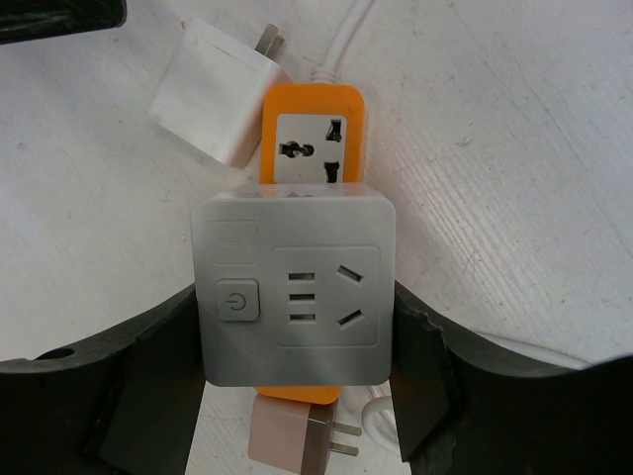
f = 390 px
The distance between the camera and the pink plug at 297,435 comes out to 20.8 cm.
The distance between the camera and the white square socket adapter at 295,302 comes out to 11.4 cm.
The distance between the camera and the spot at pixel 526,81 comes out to 19.3 cm.
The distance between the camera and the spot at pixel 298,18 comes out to 20.9 cm.
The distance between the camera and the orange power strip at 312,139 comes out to 18.4 cm.
